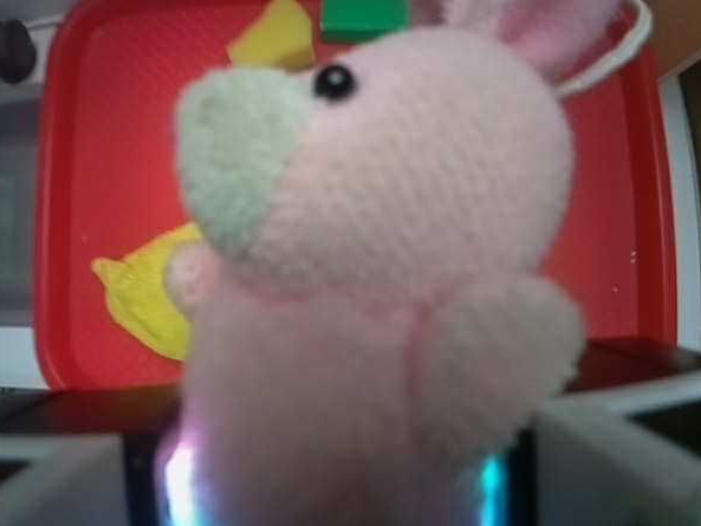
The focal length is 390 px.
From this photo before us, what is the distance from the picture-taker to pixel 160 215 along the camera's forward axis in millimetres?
268

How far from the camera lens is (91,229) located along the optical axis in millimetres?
268

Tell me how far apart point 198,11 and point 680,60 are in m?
0.333

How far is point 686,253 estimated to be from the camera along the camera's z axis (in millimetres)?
265

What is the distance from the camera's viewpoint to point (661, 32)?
24.0cm

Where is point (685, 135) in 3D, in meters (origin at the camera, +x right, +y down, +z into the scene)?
(0.242, -0.092, 0.269)

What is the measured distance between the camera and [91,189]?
270mm

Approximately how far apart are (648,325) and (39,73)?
1.622 feet

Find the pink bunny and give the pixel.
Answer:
(382,277)

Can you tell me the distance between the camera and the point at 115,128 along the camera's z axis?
273mm

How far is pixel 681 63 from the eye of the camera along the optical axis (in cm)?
23.2

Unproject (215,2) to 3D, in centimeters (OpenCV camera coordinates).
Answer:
(-9.9, -19.3, 27.5)

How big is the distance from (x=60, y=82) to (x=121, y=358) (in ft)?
0.697

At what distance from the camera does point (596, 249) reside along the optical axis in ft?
0.854

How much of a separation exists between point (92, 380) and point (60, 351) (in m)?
0.031
